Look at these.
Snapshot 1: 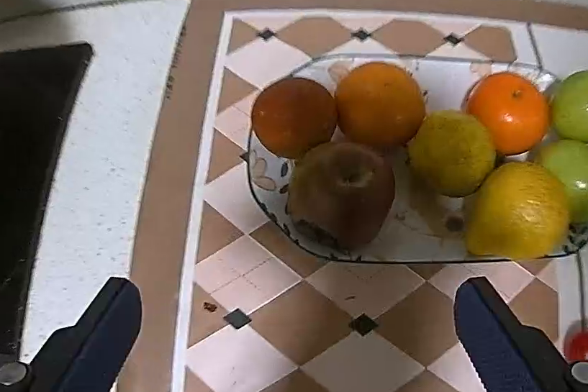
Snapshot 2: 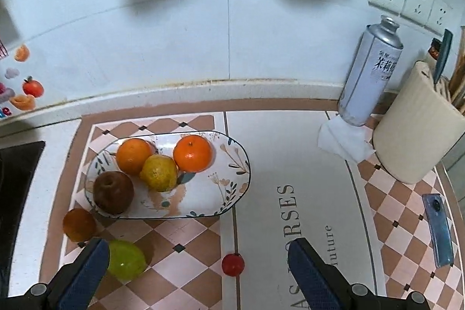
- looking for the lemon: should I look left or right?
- left
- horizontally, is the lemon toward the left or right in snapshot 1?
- right
